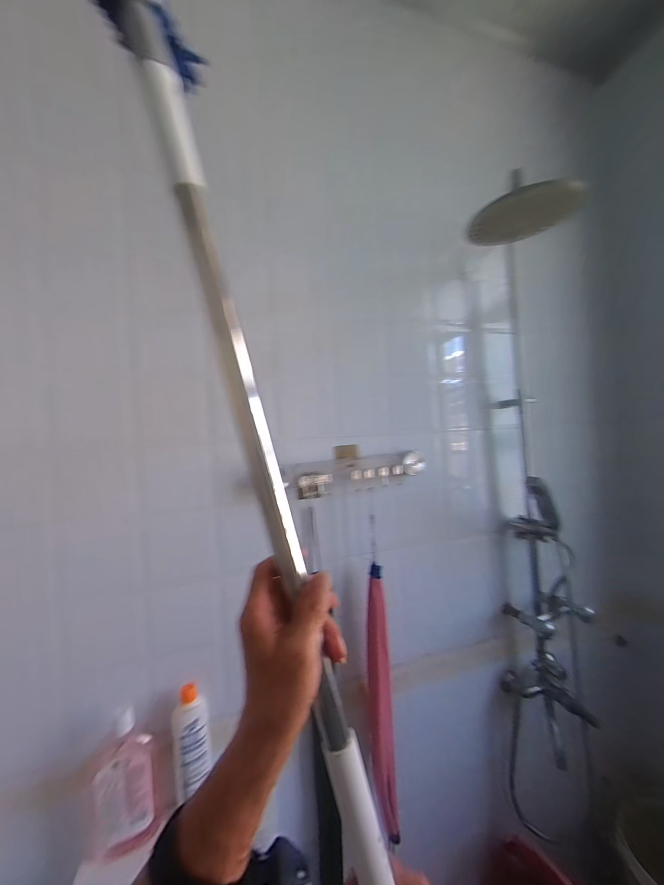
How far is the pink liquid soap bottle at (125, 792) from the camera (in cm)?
63.8
